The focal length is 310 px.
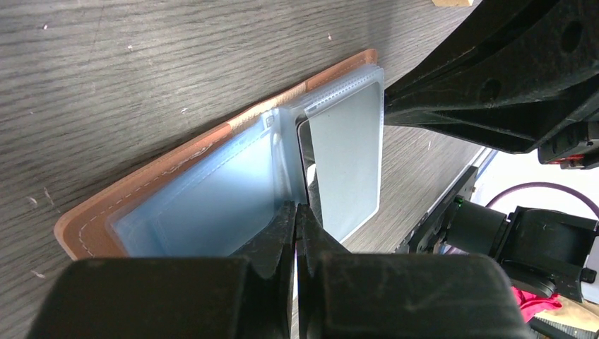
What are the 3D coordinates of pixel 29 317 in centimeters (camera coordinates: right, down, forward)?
(-7.5, 4.1, 8.5)

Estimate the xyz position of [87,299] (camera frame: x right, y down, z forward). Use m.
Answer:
(-0.022, 0.013, 0.031)

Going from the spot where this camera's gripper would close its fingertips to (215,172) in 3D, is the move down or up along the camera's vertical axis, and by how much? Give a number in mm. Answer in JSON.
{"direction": "up", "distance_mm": 17}

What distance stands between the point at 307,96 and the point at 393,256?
10.5 cm

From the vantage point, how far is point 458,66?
0.122m

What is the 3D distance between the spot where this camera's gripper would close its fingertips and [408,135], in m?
0.137

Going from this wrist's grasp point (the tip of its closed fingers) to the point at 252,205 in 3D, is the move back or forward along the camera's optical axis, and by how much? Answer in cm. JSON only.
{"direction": "back", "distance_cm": 2.2}

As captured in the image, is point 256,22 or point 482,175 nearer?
point 256,22

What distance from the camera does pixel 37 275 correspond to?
83 millimetres

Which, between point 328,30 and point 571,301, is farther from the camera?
point 571,301

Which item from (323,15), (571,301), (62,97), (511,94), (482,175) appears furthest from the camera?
(482,175)

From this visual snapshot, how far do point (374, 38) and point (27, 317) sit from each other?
182mm

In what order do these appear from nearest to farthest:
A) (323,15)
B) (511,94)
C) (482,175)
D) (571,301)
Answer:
(511,94), (323,15), (571,301), (482,175)

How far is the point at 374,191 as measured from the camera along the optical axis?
179 mm

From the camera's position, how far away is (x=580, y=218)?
0.304m

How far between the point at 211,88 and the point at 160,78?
1.8 centimetres

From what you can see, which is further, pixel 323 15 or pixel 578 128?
pixel 323 15

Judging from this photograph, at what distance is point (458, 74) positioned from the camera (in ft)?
0.389

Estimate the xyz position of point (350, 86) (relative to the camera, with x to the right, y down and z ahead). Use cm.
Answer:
(2.3, -3.8, 13.7)

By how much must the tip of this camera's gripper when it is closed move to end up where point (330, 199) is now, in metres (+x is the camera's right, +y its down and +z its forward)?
(0.018, -0.004, 0.002)

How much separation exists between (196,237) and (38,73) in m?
0.067

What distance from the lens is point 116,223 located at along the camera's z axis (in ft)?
0.301

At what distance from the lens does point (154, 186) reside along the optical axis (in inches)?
3.84

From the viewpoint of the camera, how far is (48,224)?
8.1 centimetres

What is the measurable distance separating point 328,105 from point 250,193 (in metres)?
0.049

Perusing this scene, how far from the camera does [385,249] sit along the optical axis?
0.285 m
